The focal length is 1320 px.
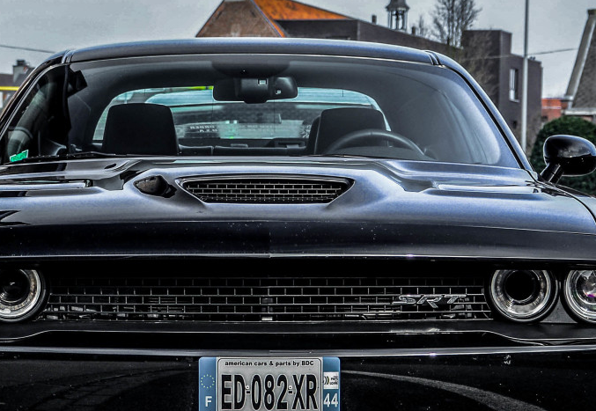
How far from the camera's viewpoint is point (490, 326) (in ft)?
10.3

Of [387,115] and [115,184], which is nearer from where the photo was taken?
[115,184]

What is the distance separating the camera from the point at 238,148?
14.8ft

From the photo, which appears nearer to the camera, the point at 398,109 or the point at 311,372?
the point at 311,372

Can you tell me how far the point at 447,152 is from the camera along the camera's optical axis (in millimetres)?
4471

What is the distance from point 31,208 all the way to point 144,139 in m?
1.11

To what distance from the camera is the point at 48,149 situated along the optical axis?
177 inches

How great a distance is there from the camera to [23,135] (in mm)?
4558

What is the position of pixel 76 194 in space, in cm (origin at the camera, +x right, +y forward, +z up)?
(-58, 343, 3)

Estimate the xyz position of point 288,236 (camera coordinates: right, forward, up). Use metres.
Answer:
(-0.02, 3.11, -0.07)

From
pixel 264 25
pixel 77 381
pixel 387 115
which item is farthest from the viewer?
pixel 264 25

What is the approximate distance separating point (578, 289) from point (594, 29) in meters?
73.8

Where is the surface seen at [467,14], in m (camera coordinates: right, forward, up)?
(7.70, 60.44, 8.66)

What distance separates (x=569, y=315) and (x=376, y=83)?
1.75m

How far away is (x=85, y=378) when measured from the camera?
303cm

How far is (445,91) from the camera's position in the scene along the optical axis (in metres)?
4.75

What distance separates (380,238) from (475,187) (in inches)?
25.2

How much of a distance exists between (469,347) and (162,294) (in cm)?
73

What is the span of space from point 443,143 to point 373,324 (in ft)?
5.05

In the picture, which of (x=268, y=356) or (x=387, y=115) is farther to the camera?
(x=387, y=115)

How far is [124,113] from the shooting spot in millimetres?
4418

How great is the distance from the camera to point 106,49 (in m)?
4.93

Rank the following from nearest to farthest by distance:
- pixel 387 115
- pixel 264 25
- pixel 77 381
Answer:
pixel 77 381 < pixel 387 115 < pixel 264 25
